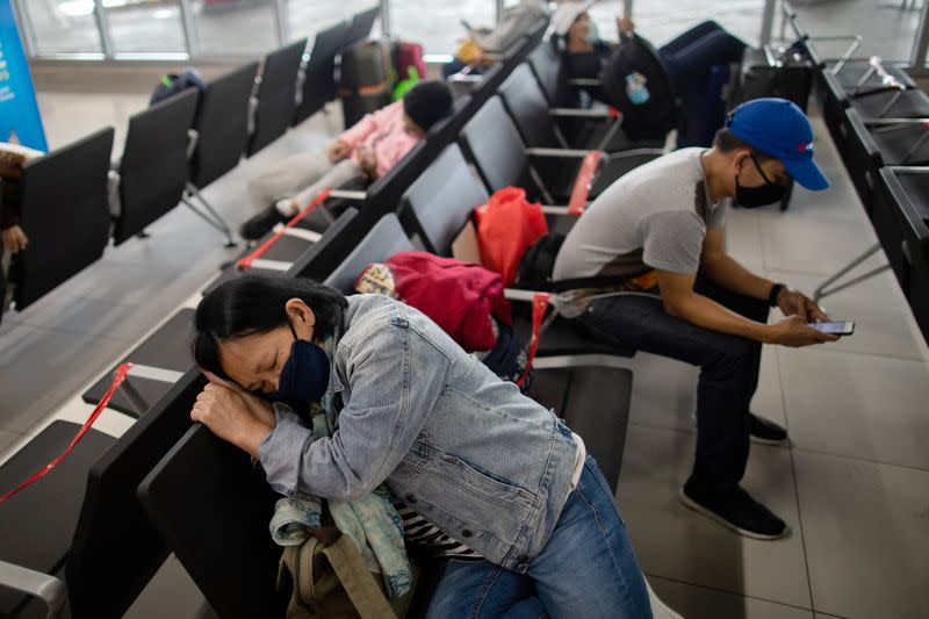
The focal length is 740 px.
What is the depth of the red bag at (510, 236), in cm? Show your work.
Edges: (537, 203), (481, 264)
Real size: about 27.0 cm
Size in the image = sqrt((537 - 481)^2 + (264 - 203)^2) = 83 px
Depth = focal length * real size / size in the image = 740 * 27.0 / 83 = 240.7 cm
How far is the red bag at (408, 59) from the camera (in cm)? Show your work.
Edges: (401, 41), (401, 79)
Real size: about 26.3 cm
Size in the image = 79 - 41 = 38 px
Depth = focal length * real size / size in the image = 740 * 26.3 / 38 = 512.2 cm
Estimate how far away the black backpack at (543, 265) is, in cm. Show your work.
Edges: (548, 234), (532, 290)
Real size: about 18.9 cm
Size in the image = sqrt((548 - 532)^2 + (290 - 234)^2) = 58 px
Depth = focal length * real size / size in the image = 740 * 18.9 / 58 = 241.1 cm
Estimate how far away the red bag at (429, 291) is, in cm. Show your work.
Edges: (368, 265), (499, 337)
Real size: about 36.4 cm
Size in the image = sqrt((499 - 368)^2 + (337 - 265)^2) = 149 px
Depth = focal length * real size / size in the image = 740 * 36.4 / 149 = 180.8 cm
